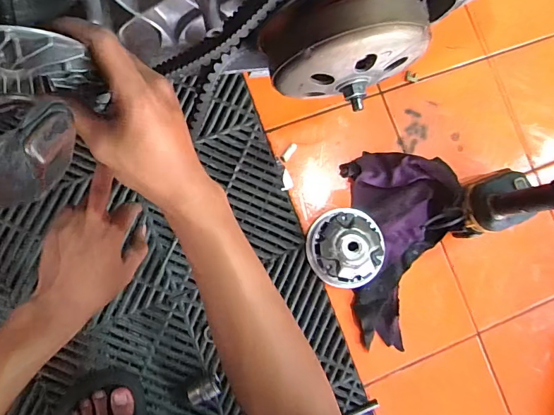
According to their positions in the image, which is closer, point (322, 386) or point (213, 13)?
point (213, 13)

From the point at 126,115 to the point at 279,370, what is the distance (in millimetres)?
228

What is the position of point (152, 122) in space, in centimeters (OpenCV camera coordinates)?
(-8.7, -5.9, 27.6)

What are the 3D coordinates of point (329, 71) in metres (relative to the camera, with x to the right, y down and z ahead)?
(0.041, -0.108, 0.321)

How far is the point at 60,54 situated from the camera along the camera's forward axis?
0.25m

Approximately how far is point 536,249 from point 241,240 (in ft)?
1.84

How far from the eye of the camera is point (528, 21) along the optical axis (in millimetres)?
742

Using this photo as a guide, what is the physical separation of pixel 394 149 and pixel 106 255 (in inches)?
17.68

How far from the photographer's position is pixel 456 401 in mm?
636

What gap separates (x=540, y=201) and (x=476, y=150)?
213 mm

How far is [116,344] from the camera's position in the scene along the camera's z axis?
1.786ft

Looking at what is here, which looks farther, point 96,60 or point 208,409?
point 208,409

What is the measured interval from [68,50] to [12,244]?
14.95 inches

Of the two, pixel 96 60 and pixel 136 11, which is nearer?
pixel 96 60

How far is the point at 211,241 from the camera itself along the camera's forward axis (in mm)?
317

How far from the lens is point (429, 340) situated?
25.80 inches

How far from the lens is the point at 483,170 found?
0.68 m

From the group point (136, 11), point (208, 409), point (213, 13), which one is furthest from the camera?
point (208, 409)

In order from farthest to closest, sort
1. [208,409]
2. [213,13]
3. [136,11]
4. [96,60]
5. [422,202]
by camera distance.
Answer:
[422,202], [208,409], [136,11], [213,13], [96,60]

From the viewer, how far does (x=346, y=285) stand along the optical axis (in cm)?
58.2

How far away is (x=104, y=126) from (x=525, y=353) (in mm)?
697

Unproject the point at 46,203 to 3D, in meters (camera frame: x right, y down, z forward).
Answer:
(-0.313, -0.006, 0.532)

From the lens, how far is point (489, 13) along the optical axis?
0.78 meters
